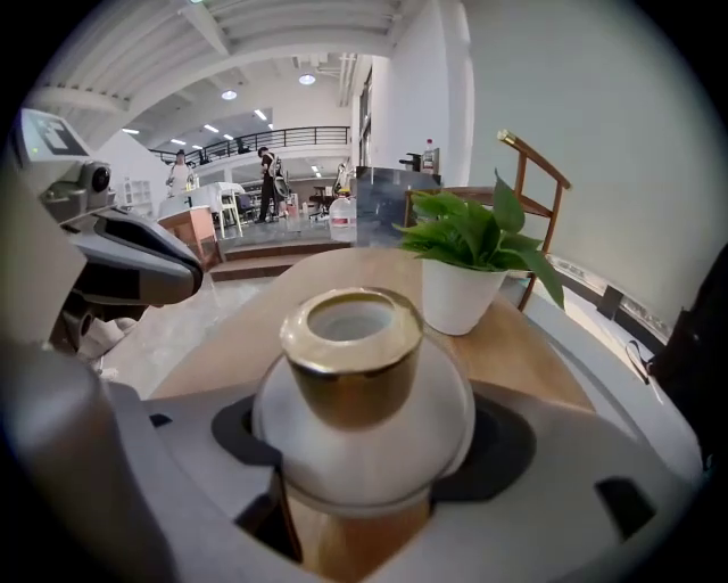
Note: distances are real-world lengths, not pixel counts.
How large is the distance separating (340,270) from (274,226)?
3.229m

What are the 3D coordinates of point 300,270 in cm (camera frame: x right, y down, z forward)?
(-16.5, -5.2, 42.0)

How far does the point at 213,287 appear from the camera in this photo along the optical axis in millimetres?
1354

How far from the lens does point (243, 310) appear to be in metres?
0.256

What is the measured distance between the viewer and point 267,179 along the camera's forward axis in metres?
3.064

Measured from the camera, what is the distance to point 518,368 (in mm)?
156

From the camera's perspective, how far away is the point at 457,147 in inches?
31.57

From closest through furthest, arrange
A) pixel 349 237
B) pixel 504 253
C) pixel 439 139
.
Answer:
pixel 504 253 < pixel 439 139 < pixel 349 237

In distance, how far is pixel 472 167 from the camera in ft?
2.747

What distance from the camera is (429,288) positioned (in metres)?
0.211

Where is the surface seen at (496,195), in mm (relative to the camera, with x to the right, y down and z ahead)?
(140, -102, 144)

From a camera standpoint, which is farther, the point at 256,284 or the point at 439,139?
the point at 256,284

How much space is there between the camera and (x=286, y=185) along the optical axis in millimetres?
3621

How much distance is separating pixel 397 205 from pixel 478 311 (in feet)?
3.055

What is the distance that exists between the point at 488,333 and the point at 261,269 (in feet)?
5.878

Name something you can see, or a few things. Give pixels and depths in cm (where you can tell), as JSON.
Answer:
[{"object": "white pot", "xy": [457, 295], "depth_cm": 17.8}, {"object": "container", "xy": [362, 399]}]

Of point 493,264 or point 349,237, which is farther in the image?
point 349,237

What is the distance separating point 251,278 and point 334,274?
1.554 metres
